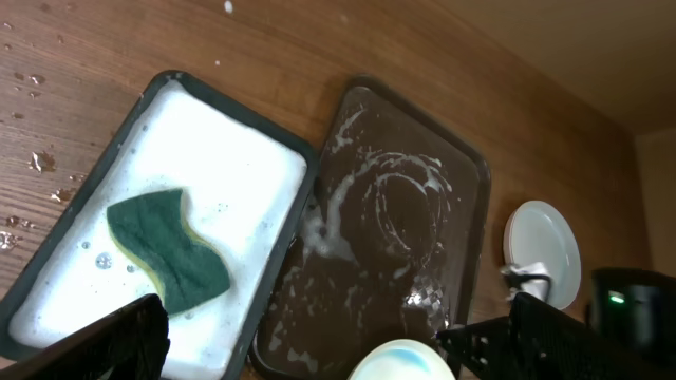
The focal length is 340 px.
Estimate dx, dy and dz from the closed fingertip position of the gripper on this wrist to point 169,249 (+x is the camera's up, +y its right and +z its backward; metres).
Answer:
(-0.018, -0.150, -0.207)

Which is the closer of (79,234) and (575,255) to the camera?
(79,234)

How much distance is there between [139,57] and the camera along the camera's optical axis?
357 millimetres

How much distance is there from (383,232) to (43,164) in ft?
1.19

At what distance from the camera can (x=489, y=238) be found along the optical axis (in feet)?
1.80

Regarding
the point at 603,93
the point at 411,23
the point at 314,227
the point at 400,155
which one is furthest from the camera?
the point at 603,93

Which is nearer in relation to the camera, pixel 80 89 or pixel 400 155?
pixel 80 89

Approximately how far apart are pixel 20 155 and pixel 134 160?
8.7cm

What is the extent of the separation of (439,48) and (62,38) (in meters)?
0.53

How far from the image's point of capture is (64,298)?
277 mm

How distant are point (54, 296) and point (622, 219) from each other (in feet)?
3.30

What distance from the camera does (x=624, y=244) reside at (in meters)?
0.75

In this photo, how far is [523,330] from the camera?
0.287 ft

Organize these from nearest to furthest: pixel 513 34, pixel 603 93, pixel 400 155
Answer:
pixel 400 155
pixel 513 34
pixel 603 93

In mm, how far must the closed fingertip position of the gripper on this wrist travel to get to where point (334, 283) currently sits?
317

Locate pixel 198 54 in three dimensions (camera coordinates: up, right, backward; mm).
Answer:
(155, -161, -388)

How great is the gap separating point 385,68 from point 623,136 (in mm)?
746

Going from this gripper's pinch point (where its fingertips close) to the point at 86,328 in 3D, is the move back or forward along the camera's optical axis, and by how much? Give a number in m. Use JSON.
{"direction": "back", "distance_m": 0.023}

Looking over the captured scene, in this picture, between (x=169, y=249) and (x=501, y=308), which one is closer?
(x=169, y=249)

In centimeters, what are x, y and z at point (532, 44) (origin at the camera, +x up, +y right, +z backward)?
(29.3, 38.8, -68.2)

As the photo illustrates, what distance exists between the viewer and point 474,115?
59.9 centimetres

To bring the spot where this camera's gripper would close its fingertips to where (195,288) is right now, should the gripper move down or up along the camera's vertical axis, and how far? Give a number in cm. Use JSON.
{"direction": "down", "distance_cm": 5.4}

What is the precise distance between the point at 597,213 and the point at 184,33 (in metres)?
0.83

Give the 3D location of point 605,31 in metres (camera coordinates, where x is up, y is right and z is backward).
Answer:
(0.295, 0.490, -0.625)

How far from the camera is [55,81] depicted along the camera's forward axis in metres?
0.32

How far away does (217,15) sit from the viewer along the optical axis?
41.0cm

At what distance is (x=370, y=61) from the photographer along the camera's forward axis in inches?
20.11
